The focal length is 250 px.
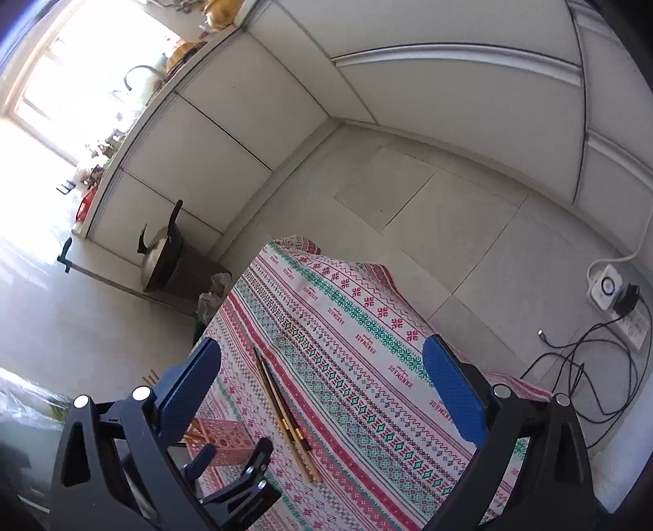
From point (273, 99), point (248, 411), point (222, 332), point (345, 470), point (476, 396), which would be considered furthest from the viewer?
point (273, 99)

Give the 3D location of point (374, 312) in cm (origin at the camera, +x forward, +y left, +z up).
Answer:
(34.9, -7.4, -6.0)

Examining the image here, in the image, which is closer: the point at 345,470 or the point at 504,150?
the point at 345,470

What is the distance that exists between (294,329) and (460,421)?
0.370m

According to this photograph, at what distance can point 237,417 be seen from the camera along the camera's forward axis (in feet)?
1.374

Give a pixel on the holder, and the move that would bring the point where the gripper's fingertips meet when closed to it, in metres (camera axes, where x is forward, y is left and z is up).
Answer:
[223,444], offset (0.192, 0.166, -0.254)

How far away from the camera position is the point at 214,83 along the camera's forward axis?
77.1 cm

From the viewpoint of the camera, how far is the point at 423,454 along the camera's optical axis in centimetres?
21.8

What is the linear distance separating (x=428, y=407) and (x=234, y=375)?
1.236 ft

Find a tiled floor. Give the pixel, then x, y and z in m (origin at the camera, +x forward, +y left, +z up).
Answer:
[449,221], at (0.612, -0.345, 0.131)

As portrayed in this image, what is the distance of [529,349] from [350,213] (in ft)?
2.264

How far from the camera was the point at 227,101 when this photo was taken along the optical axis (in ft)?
2.787

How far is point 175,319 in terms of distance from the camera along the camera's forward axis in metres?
1.041

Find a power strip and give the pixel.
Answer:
[613, 295]

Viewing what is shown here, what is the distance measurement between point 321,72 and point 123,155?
88.9 cm

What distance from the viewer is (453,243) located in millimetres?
582

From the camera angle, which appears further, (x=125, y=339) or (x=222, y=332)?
(x=125, y=339)

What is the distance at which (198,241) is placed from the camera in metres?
1.171

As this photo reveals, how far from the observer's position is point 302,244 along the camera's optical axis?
68.2 cm

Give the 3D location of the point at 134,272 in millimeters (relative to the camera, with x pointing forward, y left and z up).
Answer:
(1015, 950, -13)
